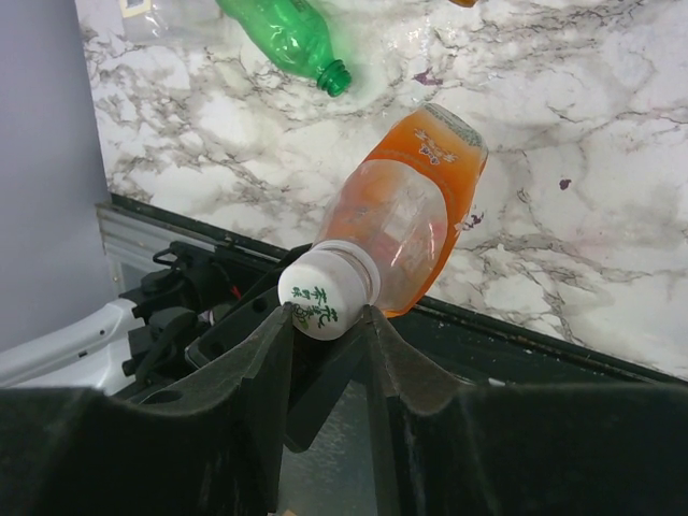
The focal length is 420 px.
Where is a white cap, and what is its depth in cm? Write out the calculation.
Location: (333, 280)
Edge pixels: (303, 254), (356, 320)
Size in pixels = √((356 − 303)² + (320 − 254)²) = 85 px
True size ≈ 3.0 cm
Distance from the camera = focal length × true size / size in pixels = 420 × 3.0 / 85 = 14.8 cm
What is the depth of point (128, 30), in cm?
42.5
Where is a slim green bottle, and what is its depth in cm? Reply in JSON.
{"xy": [287, 29], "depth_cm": 36.3}
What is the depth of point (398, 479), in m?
0.065
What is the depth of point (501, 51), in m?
0.333
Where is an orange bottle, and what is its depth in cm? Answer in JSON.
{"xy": [390, 228], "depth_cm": 17.6}
